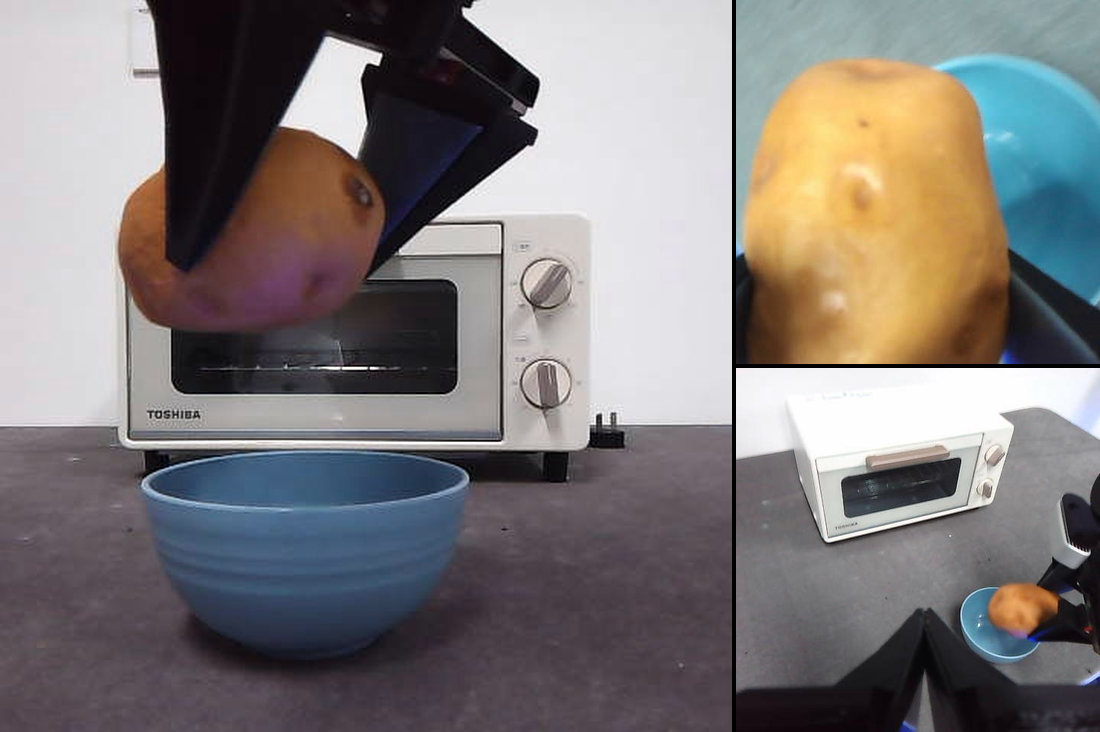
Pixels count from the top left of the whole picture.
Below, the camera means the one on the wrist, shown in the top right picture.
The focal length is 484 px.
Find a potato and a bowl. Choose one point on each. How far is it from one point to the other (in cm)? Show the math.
Potato: pixel (874, 240), depth ~ 8.6 cm
Bowl: pixel (1066, 182), depth ~ 23.9 cm
Gap in the image plane ~ 9.1 cm
Depth gap = 23.9 - 8.6 = 15.3 cm
Total distance = sqrt(gap in the image plane**2 + depth gap**2) = sqrt(9.1**2 + 15.3**2) = 17.8 cm
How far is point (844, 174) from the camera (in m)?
0.09
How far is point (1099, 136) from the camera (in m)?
0.21
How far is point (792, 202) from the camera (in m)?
0.09
